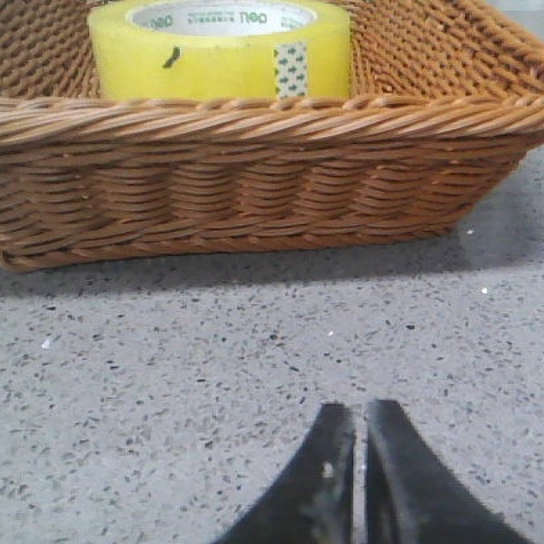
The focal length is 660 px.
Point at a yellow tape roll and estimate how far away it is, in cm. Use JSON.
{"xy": [199, 50], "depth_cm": 23.8}
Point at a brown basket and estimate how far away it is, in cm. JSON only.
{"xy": [66, 176], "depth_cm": 19.2}
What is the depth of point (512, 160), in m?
0.221
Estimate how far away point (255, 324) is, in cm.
21.2
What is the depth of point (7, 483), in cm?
15.8
